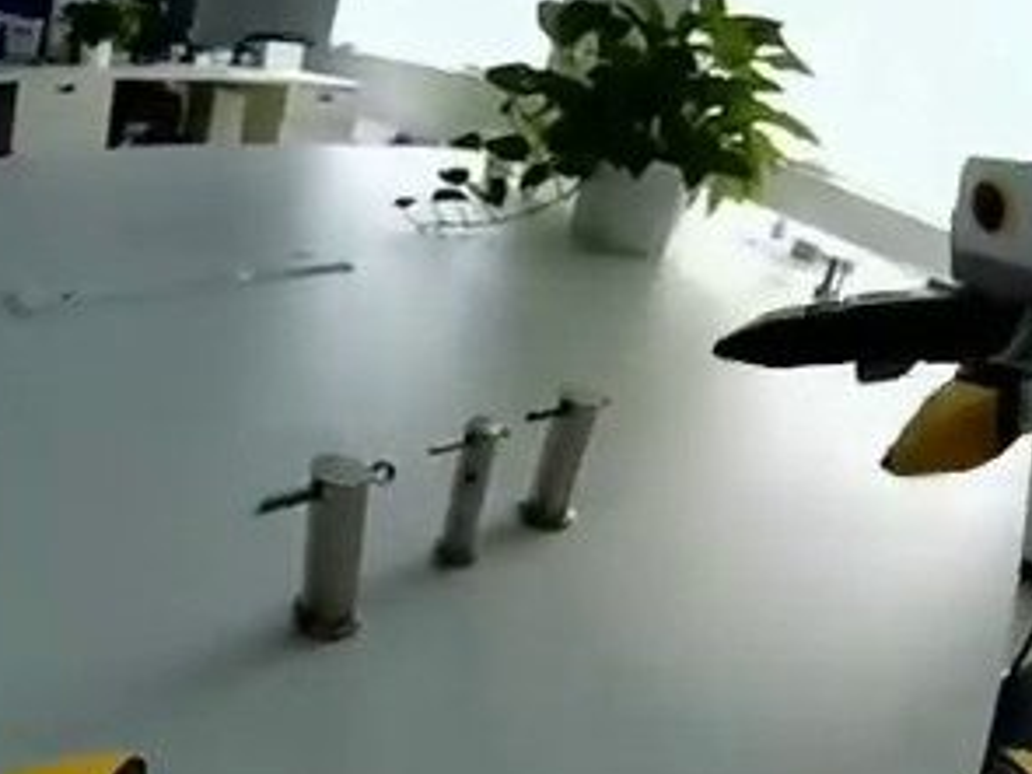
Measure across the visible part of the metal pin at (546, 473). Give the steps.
Actual size ~ 6.6 cm
Edge pixels: (532, 523), (572, 389)
Size in the image = sqrt((572 - 532)**2 + (523 - 389)**2) = 140 px
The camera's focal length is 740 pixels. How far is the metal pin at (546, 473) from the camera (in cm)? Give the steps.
Depth = focal length * actual size / size in the image = 740 * 6.6 / 140 = 34.9 cm
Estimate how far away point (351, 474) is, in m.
0.227
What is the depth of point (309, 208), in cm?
76.6
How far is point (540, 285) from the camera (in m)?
0.694
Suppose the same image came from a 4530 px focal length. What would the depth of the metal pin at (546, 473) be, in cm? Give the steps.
Depth = focal length * actual size / size in the image = 4530 * 6.6 / 140 = 213.6 cm
